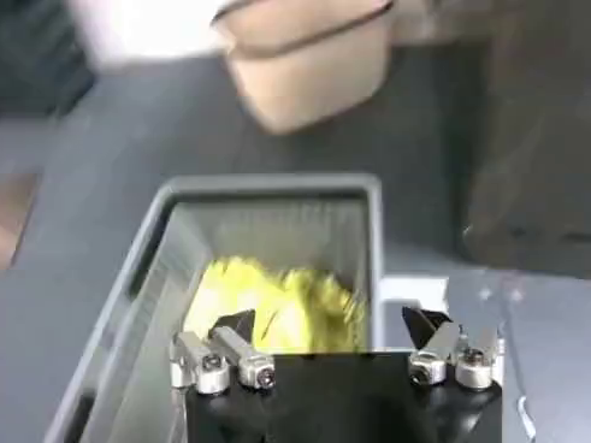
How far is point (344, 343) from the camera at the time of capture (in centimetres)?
61.0

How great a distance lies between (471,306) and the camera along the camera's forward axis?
2.259 feet

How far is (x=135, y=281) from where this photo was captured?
1.898 ft

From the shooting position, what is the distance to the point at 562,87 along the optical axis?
1.411 feet

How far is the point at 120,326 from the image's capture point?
0.542 meters

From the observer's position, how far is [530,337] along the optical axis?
63.1cm

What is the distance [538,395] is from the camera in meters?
0.571

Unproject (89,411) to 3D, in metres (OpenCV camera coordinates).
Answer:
(-0.244, 0.225, 0.478)

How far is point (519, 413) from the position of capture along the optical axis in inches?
22.04

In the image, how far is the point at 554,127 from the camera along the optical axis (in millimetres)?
459
